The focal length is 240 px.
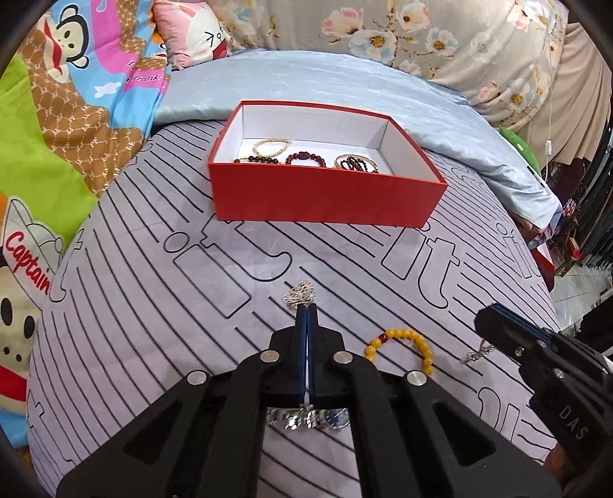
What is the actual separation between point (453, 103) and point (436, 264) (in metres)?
1.062

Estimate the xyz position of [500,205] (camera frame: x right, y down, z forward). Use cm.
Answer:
(37.4, -8.3, 33.6)

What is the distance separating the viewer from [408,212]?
22.9 centimetres

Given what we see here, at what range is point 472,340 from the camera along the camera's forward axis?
172 mm

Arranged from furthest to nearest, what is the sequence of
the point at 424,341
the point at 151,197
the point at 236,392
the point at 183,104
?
the point at 183,104 → the point at 151,197 → the point at 424,341 → the point at 236,392

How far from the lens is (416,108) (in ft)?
1.659

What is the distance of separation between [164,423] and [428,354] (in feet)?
0.606

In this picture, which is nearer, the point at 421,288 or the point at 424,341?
the point at 424,341

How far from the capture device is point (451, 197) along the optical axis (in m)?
0.304

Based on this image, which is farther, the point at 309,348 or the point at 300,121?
the point at 300,121

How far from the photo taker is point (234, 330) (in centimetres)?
15.9

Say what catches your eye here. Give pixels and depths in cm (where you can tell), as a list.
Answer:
- yellow bead bracelet (402,341)
- silver watch (307,418): 12.0 cm
- silver necklace (301,296)
- light blue pillow (345,84): 51.9 cm
- red box (326,199): 20.9 cm

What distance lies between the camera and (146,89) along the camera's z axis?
12.78 inches

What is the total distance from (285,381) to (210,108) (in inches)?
16.53

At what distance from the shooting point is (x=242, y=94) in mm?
370

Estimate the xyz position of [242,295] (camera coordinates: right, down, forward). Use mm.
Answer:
(-50, 37, 177)

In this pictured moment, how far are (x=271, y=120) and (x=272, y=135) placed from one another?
0.024m

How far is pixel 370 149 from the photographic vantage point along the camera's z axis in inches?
13.87
